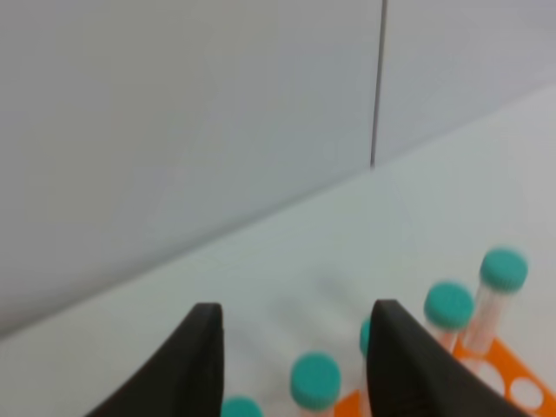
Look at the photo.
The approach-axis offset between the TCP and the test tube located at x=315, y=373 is 0.058 meters.
